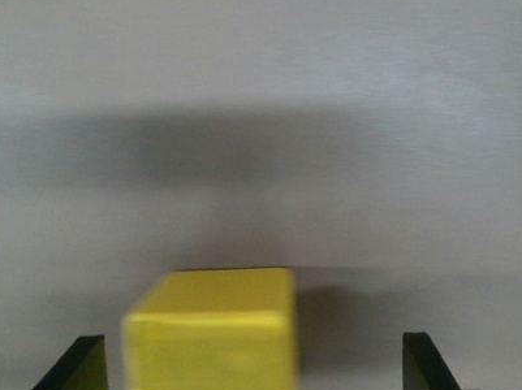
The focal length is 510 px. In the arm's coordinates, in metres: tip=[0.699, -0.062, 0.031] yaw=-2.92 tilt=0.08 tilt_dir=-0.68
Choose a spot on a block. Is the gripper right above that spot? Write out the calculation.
Block: at (214, 365)
Going straight down, the gripper lands at: (255, 343)
Offset right in the image ≈ -0.012 m
Offset up in the image ≈ -0.001 m
Image right, in the arm's axes = (cos(yaw), sin(yaw)) = (cos(-2.92), sin(-2.92)) = (-0.976, -0.220)
Image up, in the arm's axes = (-sin(yaw), cos(yaw)) = (0.220, -0.976)
Move = offset right × image right + offset up × image up = -0.012 × (-0.976, -0.220) + (-0.001) × (0.220, -0.976) = (0.011, 0.004) m
New position = tip + move = (0.699, -0.062) + (0.011, 0.004) = (0.710, -0.058) m
Length of the move = √(0.011² + 0.004²) = 0.012 m
Lined up (within 0.02 m)? 0.012 < 0.02, so yes
